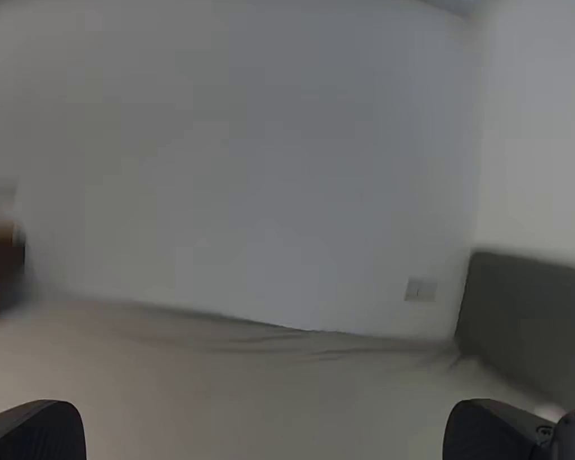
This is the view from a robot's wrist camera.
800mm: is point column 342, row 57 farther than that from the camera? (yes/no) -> yes
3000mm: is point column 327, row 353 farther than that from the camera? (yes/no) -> no
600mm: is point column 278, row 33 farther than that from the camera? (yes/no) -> yes
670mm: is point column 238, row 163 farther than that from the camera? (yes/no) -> yes
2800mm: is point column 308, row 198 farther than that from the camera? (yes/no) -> no
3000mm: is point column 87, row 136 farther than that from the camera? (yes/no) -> no
